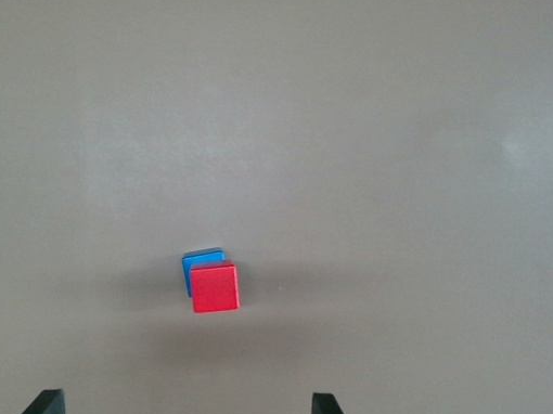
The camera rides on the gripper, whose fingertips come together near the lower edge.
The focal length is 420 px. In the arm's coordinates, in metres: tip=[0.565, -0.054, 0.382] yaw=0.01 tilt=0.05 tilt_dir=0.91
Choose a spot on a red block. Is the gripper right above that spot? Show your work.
Red block: pixel (215, 287)
Going straight down, the gripper lands at: (198, 285)
Offset right in the picture ≈ 0.018 m
Offset up in the picture ≈ -0.002 m
Picture right, in the arm's axes = (cos(yaw), sin(yaw)) = (cos(0.01), sin(0.01)) = (1.000, 0.010)
Picture up, in the arm's axes = (-sin(yaw), cos(yaw)) = (-0.010, 1.000)
Move = offset right · picture right + offset up · picture up = 0.018 · (1.000, 0.010) + (-0.002) · (-0.010, 1.000) = (0.018, -0.002) m
Goal = tip + move = (0.565, -0.054) + (0.018, -0.002) = (0.583, -0.056) m
Length of the move = √(0.018² + (-0.002)²) = 0.018 m
Lined up (within 0.02 m)? 0.018 < 0.02, so yes
